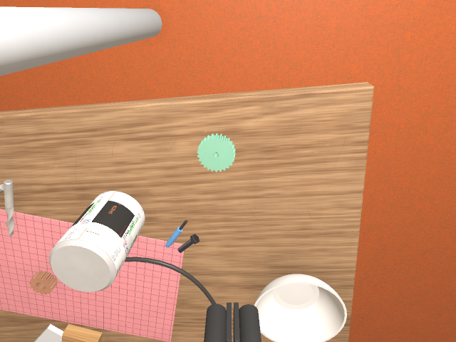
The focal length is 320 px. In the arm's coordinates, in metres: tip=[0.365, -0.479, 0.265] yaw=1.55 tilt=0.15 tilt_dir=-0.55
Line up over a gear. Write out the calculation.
Gear: at (217, 147)
Where the gripper would land: (247, 129)
Offset right in the picture ~ -0.035 m
Offset up in the picture ~ -0.018 m
Picture right, in the arm's axes = (cos(yaw), sin(yaw)) = (cos(1.55), sin(1.55)) = (0.021, 1.000)
Picture up, in the arm's axes = (-sin(yaw), cos(yaw)) = (-1.000, 0.021)
Move = offset right * picture right + offset up * picture up = -0.035 * (0.021, 1.000) + (-0.018) * (-1.000, 0.021) = (0.017, -0.035) m
Goal = tip + move = (0.365, -0.479) + (0.017, -0.035) = (0.382, -0.514) m
Distance to move = sqrt(0.017**2 + (-0.035)**2) = 0.039 m
Lined up to begin with (within 0.02 m)? 0.039 >= 0.02, so no
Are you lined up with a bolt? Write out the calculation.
Bolt: at (189, 243)
Where the gripper would land: (247, 129)
Offset right in the picture ~ -0.076 m
Offset up in the picture ~ -0.165 m
Picture right, in the arm's axes = (cos(yaw), sin(yaw)) = (cos(1.55), sin(1.55)) = (0.021, 1.000)
Picture up, in the arm's axes = (-sin(yaw), cos(yaw)) = (-1.000, 0.021)
Move = offset right * picture right + offset up * picture up = -0.076 * (0.021, 1.000) + (-0.165) * (-1.000, 0.021) = (0.163, -0.079) m
Goal = tip + move = (0.365, -0.479) + (0.163, -0.079) = (0.528, -0.558) m
Distance to move = sqrt(0.163**2 + (-0.079)**2) = 0.181 m
Lined up (within 0.02 m)? 0.181 >= 0.02, so no
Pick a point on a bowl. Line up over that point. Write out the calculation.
Bowl: at (300, 310)
Where the gripper would land: (247, 129)
Offset right in the picture ~ 0.090 m
Offset up in the picture ~ -0.286 m
Picture right, in the arm's axes = (cos(yaw), sin(yaw)) = (cos(1.55), sin(1.55)) = (0.021, 1.000)
Picture up, in the arm's axes = (-sin(yaw), cos(yaw)) = (-1.000, 0.021)
Move = offset right * picture right + offset up * picture up = 0.090 * (0.021, 1.000) + (-0.286) * (-1.000, 0.021) = (0.288, 0.084) m
Goal = tip + move = (0.365, -0.479) + (0.288, 0.084) = (0.653, -0.395) m
Distance to move = sqrt(0.288**2 + 0.084**2) = 0.300 m
Lined up to begin with (within 0.02 m)? 0.300 >= 0.02, so no
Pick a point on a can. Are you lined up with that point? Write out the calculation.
Can: at (97, 242)
Where the gripper would land: (247, 129)
Offset right in the picture ~ -0.152 m
Offset up in the picture ~ -0.095 m
Picture right, in the arm's axes = (cos(yaw), sin(yaw)) = (cos(1.55), sin(1.55)) = (0.021, 1.000)
Picture up, in the arm's axes = (-sin(yaw), cos(yaw)) = (-1.000, 0.021)
Move = offset right * picture right + offset up * picture up = -0.152 * (0.021, 1.000) + (-0.095) * (-1.000, 0.021) = (0.092, -0.154) m
Goal = tip + move = (0.365, -0.479) + (0.092, -0.154) = (0.457, -0.633) m
Distance to move = sqrt(0.092**2 + (-0.154)**2) = 0.179 m
Lined up (within 0.02 m)? 0.179 >= 0.02, so no
